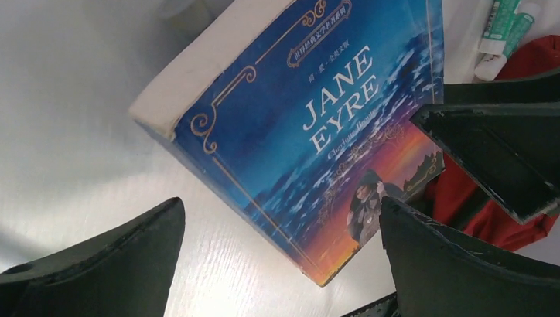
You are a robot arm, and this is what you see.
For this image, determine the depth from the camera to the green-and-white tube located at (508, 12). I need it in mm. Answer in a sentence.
From the lens, the green-and-white tube located at (508, 12) is about 279mm away.

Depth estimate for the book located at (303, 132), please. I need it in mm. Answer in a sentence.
The book located at (303, 132) appears at a camera distance of 154mm.

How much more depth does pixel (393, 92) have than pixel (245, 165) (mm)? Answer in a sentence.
With pixel (245, 165) set to zero depth, pixel (393, 92) sits at 54mm.

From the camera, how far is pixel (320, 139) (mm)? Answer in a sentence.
The distance from the camera to pixel (320, 139) is 166mm.

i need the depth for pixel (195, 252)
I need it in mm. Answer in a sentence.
The distance from the camera to pixel (195, 252) is 198mm.

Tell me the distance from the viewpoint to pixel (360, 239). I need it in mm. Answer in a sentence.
The camera's distance to pixel (360, 239) comes out to 262mm.

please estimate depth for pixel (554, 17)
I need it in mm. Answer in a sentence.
From where the picture was taken, pixel (554, 17) is about 391mm away.

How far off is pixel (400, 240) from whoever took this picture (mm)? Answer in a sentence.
Pixel (400, 240) lies at roughly 121mm from the camera.

